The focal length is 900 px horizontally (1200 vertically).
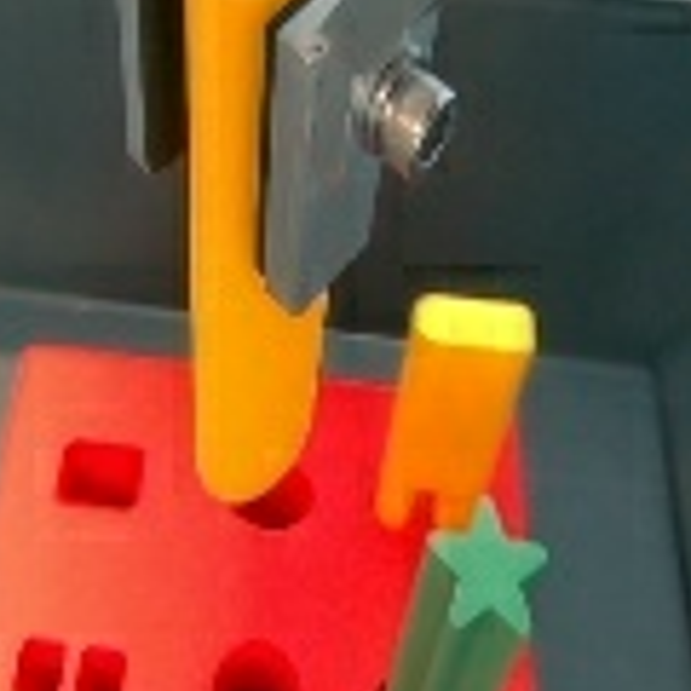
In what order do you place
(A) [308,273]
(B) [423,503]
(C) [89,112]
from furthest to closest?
1. (C) [89,112]
2. (B) [423,503]
3. (A) [308,273]

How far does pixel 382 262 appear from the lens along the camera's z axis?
478 millimetres

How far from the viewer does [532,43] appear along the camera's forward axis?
1.373 feet

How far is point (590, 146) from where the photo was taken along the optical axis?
0.443m

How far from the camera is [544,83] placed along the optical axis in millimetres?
428

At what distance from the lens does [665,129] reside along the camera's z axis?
43.8 centimetres

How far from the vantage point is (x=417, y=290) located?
488 mm

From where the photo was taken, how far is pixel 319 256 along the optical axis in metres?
0.145

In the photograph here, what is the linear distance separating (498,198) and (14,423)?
24.7cm

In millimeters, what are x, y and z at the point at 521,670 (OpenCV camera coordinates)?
(69, 98, 372)

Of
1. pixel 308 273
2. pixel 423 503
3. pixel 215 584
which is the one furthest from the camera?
pixel 423 503

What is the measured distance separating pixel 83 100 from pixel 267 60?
0.330m

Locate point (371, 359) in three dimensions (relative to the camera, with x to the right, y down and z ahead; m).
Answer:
(0.013, 0.006, 0.494)

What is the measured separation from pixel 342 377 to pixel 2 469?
0.183m

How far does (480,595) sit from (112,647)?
160 millimetres

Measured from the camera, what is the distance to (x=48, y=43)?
0.415m

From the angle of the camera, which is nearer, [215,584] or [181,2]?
[181,2]

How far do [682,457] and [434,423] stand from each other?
0.611 ft

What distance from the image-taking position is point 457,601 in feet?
0.887

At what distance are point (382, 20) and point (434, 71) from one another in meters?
0.315

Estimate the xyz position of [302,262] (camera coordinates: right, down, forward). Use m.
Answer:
(-0.007, -0.010, 0.142)

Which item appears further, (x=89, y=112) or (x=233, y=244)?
(x=89, y=112)
